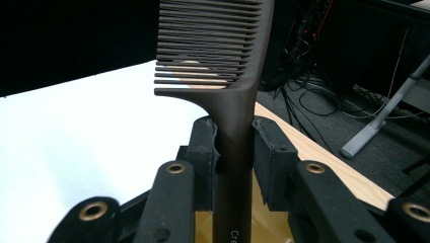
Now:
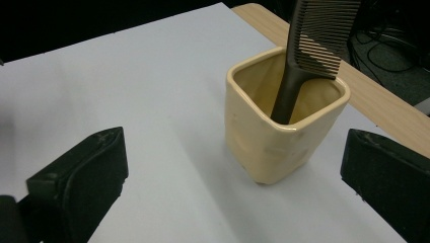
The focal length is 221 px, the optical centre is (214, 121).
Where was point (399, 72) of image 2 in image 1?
[326, 115]
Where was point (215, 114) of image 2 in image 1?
hidden
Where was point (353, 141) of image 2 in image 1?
on the gripper
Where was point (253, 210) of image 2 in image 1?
out of view
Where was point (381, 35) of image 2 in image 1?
[307, 84]
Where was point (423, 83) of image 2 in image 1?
[345, 125]
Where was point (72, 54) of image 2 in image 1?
out of view
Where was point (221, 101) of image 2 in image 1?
hidden
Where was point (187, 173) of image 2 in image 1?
out of view
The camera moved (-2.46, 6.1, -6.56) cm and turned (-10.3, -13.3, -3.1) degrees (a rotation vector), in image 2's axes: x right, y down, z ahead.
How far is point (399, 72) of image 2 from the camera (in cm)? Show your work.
Same point in image 1: (326, 115)
Lens distortion: small
Without the rotation = (326, 115) rotated by (10.3, 13.3, 3.1) degrees = (406, 79)
Shift in x = 406 - 399 = 7 px, too small to triangulate
Depth by eye ~ 130.9 cm
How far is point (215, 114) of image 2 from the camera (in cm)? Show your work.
Same point in image 1: hidden, so can't triangulate
Depth by eye ~ 30.2 cm
